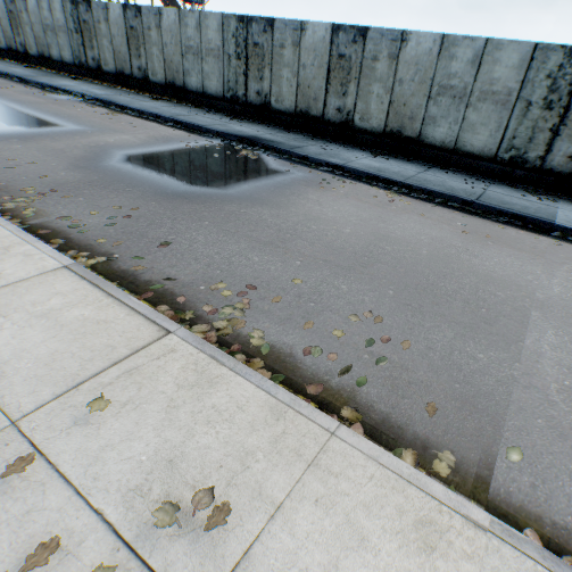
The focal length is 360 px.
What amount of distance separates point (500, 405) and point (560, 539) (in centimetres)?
119

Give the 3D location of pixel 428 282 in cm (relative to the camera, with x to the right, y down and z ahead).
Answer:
(216, -5, 531)

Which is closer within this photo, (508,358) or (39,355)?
(39,355)

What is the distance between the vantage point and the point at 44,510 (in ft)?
7.45

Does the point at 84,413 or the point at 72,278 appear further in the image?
the point at 72,278

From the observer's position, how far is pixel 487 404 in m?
3.37

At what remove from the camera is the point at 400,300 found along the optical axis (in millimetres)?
4837

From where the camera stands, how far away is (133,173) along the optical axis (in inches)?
334

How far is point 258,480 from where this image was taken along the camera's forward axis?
96.9 inches

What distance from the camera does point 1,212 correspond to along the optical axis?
244 inches

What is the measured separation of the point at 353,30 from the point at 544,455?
42.0 ft

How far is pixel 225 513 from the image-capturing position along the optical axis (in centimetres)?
221

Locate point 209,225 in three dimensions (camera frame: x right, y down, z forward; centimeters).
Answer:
(-128, -103, 642)

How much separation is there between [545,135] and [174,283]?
1047cm

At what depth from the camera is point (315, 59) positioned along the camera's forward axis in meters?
12.6

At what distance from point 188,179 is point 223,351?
6.05m

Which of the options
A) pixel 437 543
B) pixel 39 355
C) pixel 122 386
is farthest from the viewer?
pixel 39 355

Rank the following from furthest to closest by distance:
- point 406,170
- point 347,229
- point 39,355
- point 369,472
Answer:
point 406,170, point 347,229, point 39,355, point 369,472

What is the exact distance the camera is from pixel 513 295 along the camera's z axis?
519 cm

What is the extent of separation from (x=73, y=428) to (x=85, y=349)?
86cm

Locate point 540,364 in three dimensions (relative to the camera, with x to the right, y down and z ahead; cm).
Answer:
(292, 90, 391)

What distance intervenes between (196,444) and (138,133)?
1162 cm

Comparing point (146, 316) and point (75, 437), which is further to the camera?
point (146, 316)
